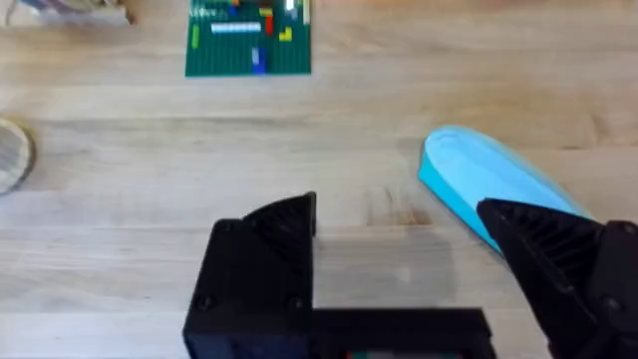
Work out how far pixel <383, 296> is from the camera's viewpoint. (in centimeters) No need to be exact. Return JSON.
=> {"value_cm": 40}
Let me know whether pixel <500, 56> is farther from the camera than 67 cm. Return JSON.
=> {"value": false}
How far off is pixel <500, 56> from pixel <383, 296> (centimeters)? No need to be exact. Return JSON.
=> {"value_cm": 34}
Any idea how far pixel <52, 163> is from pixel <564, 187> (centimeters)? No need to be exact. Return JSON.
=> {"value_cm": 61}
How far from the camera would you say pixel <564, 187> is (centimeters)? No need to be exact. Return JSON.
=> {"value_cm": 42}
